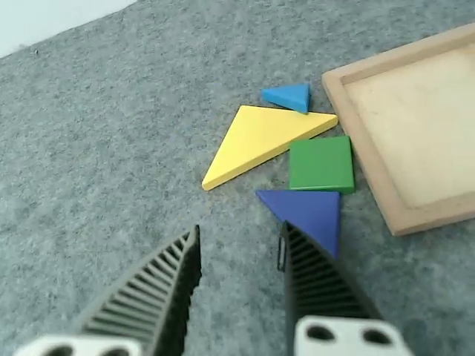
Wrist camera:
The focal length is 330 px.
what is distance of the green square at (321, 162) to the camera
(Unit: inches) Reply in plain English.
Measured from the camera, the green square at (321, 162) is 7.2 in away.
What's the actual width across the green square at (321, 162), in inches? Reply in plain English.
To grasp the green square at (321, 162), the gripper must open about 1.3 in.
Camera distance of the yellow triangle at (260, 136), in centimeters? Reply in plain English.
The yellow triangle at (260, 136) appears at a camera distance of 20.7 cm.
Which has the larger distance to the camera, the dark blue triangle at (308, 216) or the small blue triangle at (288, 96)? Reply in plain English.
Comparing the small blue triangle at (288, 96) and the dark blue triangle at (308, 216), the more distant object is the small blue triangle.
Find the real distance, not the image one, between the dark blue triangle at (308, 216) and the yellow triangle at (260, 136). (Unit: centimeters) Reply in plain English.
The yellow triangle at (260, 136) lies at a distance from the dark blue triangle at (308, 216) of about 6.4 cm.
